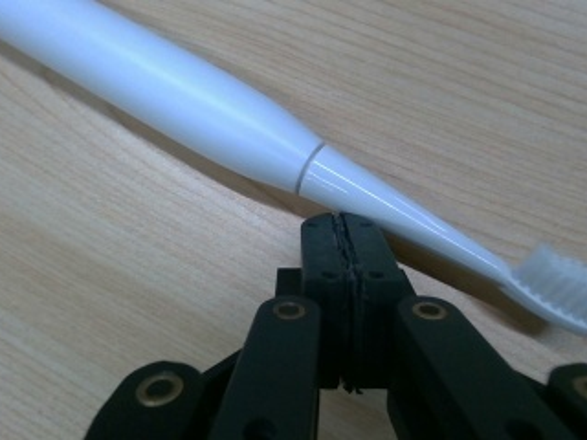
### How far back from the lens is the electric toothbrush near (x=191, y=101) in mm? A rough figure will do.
113 millimeters

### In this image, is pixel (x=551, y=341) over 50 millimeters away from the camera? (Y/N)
Y

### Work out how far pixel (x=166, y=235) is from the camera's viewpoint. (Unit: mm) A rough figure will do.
121 millimeters

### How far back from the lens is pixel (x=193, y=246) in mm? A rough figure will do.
119 millimeters

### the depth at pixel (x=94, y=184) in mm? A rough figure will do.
126 millimeters

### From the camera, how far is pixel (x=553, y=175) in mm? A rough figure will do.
116 millimeters

